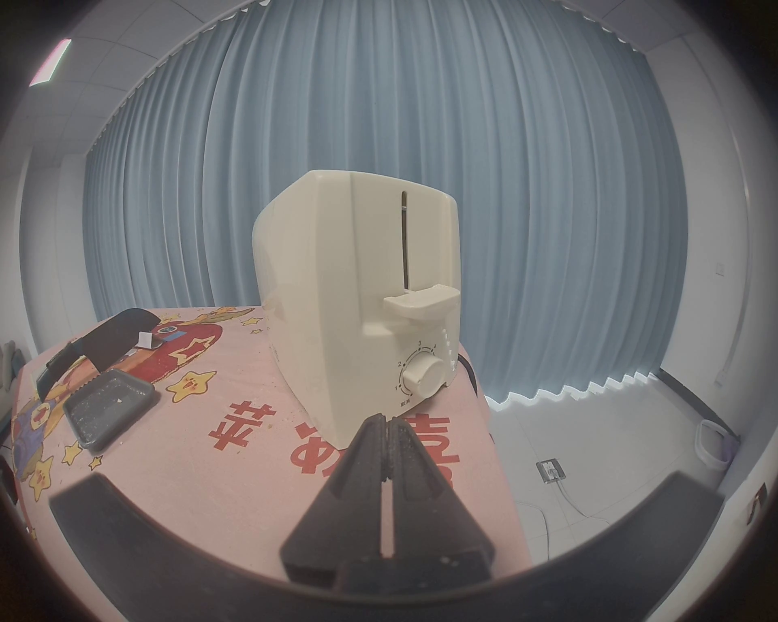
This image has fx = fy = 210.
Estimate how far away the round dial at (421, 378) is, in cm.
12.6
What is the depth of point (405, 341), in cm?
12.1
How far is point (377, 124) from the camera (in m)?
0.721
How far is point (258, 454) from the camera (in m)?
0.109
